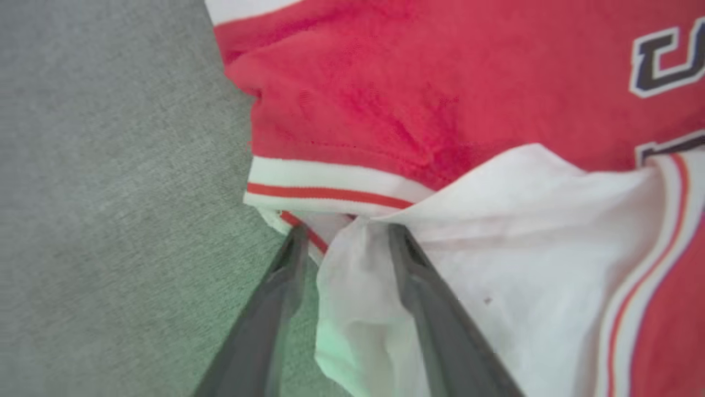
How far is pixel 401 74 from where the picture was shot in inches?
4.46

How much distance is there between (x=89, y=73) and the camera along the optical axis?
12.1 centimetres

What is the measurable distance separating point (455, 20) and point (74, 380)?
9.80 inches

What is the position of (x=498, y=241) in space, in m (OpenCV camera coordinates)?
(0.061, 0.022, 0.107)

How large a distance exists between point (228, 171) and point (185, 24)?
0.229 ft

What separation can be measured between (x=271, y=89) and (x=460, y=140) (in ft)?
0.266

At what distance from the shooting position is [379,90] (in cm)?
11.4

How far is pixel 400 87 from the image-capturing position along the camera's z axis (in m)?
0.114

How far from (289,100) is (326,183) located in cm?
3.5

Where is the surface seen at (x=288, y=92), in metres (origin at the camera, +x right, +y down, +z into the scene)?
(-0.023, -0.037, 0.104)

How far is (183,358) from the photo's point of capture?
12.1 cm

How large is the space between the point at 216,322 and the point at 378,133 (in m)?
0.111

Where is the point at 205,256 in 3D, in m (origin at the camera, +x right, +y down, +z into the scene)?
(-0.064, 0.031, 0.120)

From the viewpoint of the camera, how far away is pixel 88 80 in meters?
0.121

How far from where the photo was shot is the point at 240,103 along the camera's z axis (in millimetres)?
119

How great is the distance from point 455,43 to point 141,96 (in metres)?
0.141

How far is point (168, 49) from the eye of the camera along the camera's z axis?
120 mm

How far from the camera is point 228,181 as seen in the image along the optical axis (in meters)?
0.119
